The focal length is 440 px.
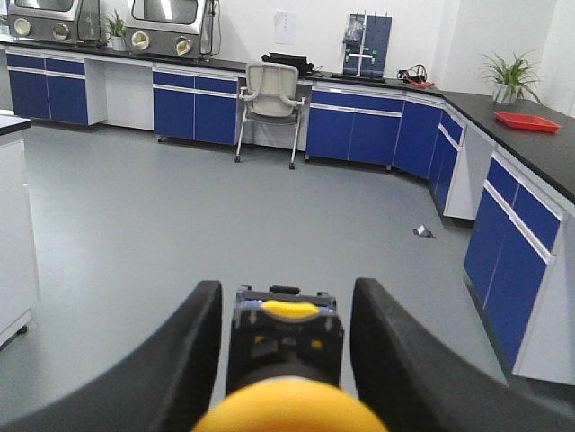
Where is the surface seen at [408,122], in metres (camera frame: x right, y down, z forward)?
(1.048, -0.678, 3.837)

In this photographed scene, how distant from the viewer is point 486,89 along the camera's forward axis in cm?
373.6

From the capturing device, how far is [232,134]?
420.4 cm

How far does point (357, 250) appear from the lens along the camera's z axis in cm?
256.3

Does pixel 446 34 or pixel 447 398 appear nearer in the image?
pixel 447 398

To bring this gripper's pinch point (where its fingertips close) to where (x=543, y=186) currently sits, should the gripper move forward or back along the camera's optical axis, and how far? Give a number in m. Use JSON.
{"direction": "forward", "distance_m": 1.380}

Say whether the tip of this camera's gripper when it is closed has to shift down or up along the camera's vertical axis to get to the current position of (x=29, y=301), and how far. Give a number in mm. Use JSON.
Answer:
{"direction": "down", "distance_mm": 307}

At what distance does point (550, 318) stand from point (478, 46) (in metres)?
2.775

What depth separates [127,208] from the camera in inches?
102.17

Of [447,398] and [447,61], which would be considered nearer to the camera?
[447,398]

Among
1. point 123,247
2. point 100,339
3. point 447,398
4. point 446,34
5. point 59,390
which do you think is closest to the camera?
point 447,398

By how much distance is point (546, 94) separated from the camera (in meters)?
3.364

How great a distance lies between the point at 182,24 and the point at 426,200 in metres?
2.683

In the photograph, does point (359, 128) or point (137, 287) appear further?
point (359, 128)

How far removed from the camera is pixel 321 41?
4.503m

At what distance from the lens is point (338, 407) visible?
78 mm

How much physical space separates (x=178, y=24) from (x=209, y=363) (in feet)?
14.614

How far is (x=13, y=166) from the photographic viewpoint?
53.32 inches

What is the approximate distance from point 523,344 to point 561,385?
0.306 metres

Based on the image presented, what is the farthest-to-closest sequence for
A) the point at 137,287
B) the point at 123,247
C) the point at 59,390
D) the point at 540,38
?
the point at 540,38 > the point at 123,247 > the point at 137,287 > the point at 59,390

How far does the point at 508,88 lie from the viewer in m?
3.246

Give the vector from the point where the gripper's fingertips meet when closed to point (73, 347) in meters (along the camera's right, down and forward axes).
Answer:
(-0.709, 0.456, 1.367)

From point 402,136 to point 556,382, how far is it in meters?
2.558

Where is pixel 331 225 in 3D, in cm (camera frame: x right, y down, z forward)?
(28.7, 15.5, 286.7)

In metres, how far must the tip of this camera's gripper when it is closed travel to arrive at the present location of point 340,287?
2.107

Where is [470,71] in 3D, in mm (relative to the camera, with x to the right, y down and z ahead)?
(1521, -1077, 3705)

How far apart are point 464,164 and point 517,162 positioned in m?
1.121
